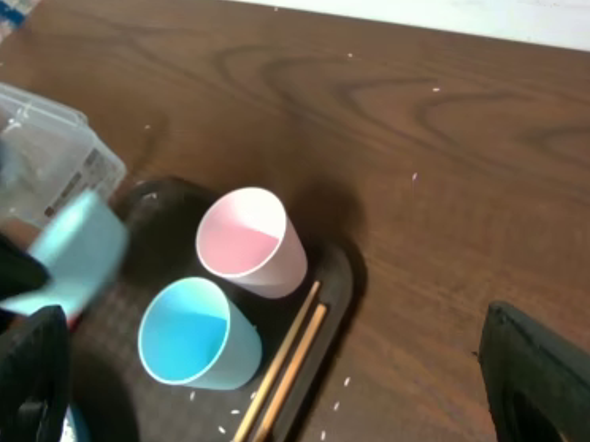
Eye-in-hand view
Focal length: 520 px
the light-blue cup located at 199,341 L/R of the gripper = left
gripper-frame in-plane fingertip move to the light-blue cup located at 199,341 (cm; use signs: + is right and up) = [-7, -24]
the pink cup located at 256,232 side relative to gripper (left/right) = left
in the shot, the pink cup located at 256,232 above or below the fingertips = above
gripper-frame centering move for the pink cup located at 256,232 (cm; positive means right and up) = [-2, -16]
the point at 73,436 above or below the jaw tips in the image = below
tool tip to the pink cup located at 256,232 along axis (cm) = 30
